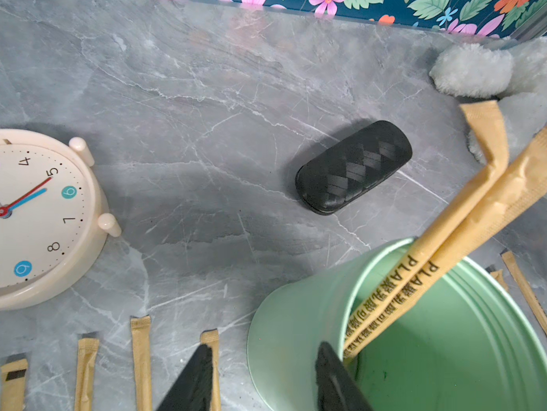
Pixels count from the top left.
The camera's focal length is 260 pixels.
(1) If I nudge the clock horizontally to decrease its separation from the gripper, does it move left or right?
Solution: Right.
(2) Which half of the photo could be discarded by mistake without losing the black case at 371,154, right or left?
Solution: Left.
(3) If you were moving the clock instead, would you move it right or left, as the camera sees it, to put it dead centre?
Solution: Right.
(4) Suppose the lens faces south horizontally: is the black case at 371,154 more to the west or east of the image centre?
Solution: West.
